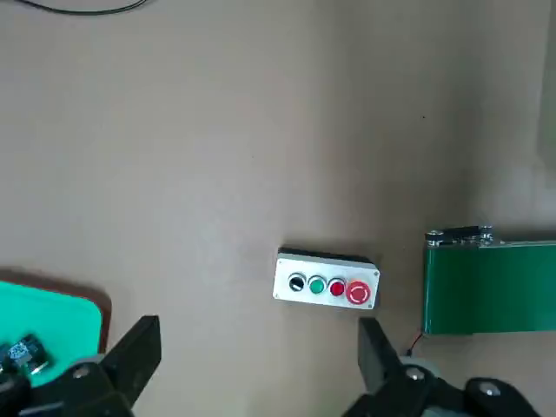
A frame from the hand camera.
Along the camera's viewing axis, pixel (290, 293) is 22.0 in out.
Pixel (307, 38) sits 21.9 in from the camera.
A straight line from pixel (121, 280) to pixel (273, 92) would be 17.4 in long.
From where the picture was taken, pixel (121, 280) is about 24.8 in away.
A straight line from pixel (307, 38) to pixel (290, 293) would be 16.6 in long.
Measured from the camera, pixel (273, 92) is 22.5 in away.
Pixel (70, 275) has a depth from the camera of 24.8 in.
